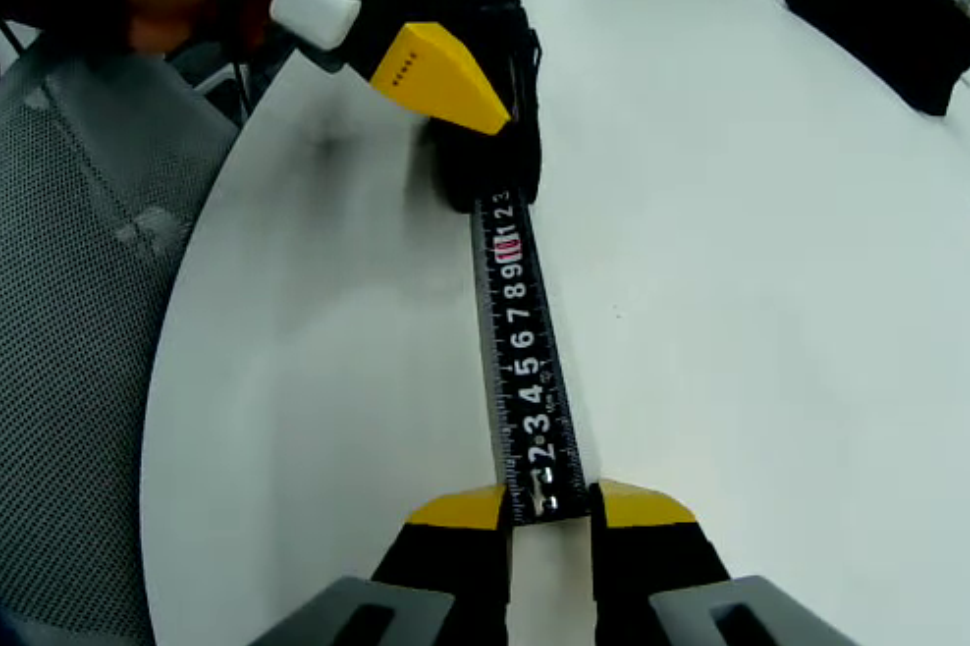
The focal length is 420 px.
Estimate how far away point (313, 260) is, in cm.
17.7
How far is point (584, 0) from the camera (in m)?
0.321
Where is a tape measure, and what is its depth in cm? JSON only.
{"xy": [533, 427], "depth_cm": 12.0}
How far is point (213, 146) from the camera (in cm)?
23.7
